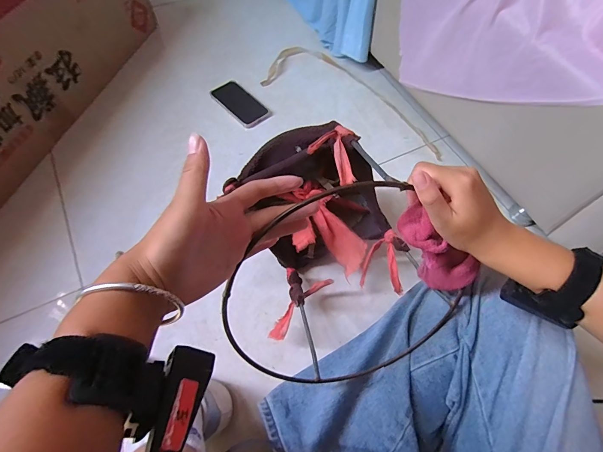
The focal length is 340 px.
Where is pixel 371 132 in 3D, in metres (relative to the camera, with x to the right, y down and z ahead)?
(0.170, -0.224, 0.796)

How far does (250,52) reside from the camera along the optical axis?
0.933 m

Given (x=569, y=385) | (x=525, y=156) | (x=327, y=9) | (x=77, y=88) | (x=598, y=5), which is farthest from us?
(x=327, y=9)

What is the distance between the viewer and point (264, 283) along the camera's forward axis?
2.031 ft

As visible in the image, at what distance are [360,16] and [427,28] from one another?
210 mm

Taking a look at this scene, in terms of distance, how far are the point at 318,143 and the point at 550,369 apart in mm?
388

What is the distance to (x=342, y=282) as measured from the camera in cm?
61.7

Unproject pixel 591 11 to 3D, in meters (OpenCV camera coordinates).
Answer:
(0.410, -0.304, 0.451)

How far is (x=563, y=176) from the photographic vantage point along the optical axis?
1.787 ft

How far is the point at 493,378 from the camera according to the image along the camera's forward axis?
15.53 inches

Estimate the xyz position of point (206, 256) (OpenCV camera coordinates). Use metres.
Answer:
(-0.071, 0.023, 0.263)

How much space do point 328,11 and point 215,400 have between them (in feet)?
3.063

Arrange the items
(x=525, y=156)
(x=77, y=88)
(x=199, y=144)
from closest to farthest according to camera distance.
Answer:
(x=199, y=144), (x=525, y=156), (x=77, y=88)

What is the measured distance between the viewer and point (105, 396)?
179 millimetres

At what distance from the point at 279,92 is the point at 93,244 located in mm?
536

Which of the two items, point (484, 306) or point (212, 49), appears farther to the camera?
point (212, 49)

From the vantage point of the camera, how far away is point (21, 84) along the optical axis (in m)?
0.655

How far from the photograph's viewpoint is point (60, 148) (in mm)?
764

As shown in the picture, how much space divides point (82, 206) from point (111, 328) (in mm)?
596

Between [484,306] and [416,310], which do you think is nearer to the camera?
[484,306]

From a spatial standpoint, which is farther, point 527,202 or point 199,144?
point 527,202

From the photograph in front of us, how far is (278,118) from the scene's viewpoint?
81.1 cm

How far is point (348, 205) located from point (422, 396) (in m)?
0.301
